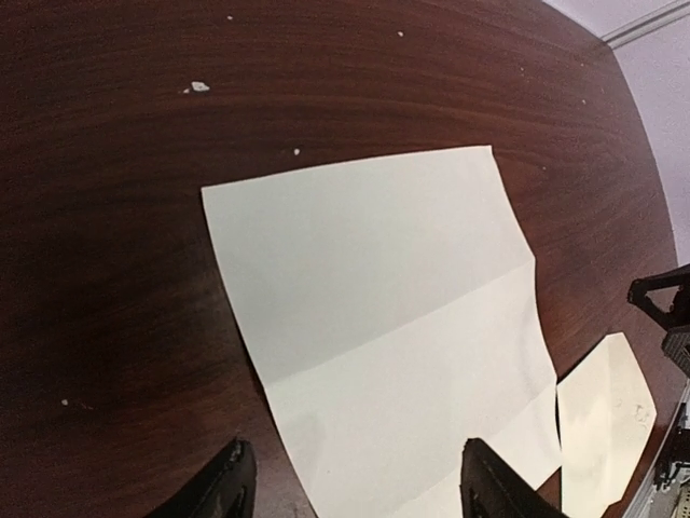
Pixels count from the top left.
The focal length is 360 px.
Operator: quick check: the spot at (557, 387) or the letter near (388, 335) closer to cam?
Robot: letter near (388, 335)
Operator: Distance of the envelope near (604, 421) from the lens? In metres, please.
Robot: 0.278
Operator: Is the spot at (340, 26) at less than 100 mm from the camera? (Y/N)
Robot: N.
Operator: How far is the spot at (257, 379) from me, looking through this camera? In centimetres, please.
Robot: 13.8
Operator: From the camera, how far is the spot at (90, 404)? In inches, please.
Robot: 4.1
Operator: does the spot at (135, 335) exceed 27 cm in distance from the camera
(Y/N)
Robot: N.
